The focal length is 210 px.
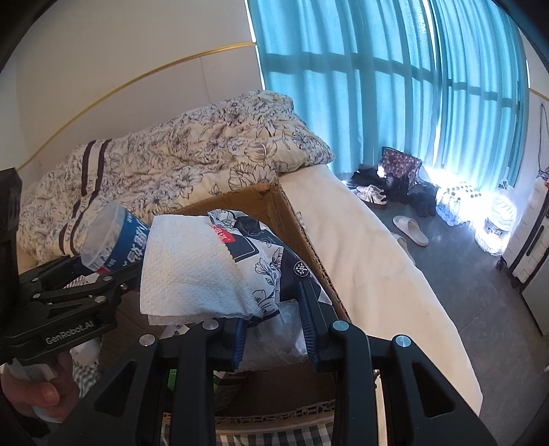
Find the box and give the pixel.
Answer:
(299, 233)

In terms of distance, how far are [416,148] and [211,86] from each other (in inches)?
69.76

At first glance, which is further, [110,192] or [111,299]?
[110,192]

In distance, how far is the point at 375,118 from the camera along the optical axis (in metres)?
1.358

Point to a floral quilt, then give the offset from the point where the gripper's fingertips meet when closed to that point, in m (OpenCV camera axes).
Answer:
[172,161], offset (-0.404, -0.309, 0.609)

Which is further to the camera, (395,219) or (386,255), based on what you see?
(395,219)

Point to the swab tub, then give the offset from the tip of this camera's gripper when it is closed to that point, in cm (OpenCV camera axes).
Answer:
(113,240), offset (-11.5, -2.9, -1.0)

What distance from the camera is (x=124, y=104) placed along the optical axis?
2.959 ft

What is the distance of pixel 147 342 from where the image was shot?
0.202 ft

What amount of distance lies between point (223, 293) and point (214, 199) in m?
0.224

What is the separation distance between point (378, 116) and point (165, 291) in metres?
1.822

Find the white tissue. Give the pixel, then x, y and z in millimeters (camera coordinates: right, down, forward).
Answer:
[188, 270], at (-40, 19, 92)

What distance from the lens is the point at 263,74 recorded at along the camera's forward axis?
107.2cm

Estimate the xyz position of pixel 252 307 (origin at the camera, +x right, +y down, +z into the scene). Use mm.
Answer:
(-10, 36, 96)

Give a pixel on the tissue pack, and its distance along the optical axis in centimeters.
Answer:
(267, 261), 11.2 centimeters

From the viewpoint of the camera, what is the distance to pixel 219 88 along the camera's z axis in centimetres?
101.7

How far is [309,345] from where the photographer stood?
0.075 metres

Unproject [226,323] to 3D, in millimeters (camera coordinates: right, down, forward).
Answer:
(-20, 39, 82)

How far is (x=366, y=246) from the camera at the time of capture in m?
0.369

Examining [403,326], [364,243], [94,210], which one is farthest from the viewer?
[94,210]

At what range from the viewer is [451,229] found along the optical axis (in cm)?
110.9
